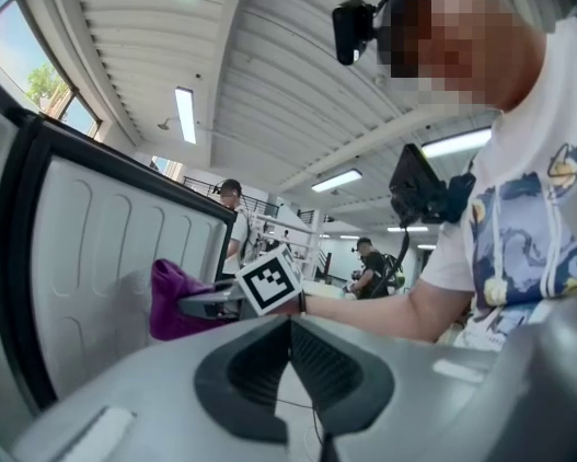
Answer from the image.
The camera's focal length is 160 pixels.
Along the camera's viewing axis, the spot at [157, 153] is 2.848m out.
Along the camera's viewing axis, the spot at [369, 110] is 1.443m out.
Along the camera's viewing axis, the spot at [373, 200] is 3.444m out.
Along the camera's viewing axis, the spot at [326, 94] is 1.410m out.
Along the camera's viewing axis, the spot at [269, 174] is 3.604m out.
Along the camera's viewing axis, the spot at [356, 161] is 2.366m out.
